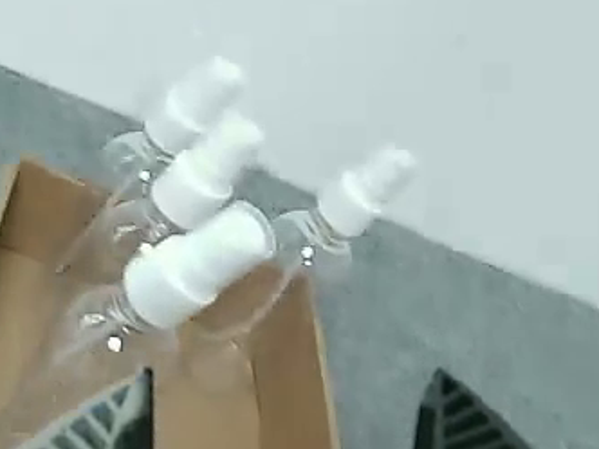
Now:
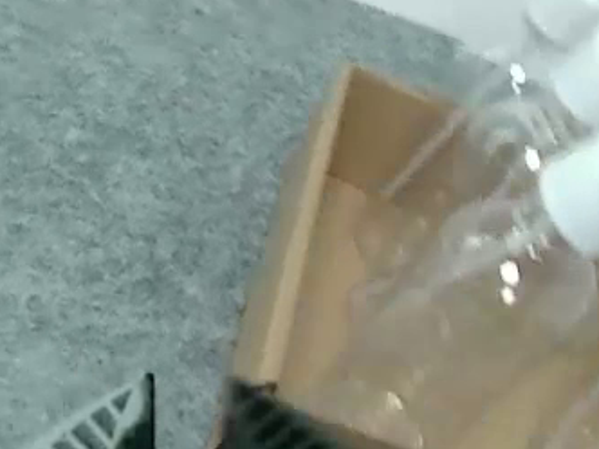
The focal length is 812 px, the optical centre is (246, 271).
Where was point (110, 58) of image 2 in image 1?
out of view
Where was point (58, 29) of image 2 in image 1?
out of view
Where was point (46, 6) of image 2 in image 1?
out of view
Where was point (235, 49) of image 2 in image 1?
out of view
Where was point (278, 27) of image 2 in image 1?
out of view
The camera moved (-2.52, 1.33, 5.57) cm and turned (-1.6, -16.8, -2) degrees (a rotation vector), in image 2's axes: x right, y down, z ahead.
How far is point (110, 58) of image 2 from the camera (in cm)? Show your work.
Same point in image 1: out of view, so can't triangulate
Depth by eye ≈ 30.3 cm
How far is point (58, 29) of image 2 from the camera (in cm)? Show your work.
Same point in image 1: out of view, so can't triangulate
Depth by eye ≈ 30.5 cm
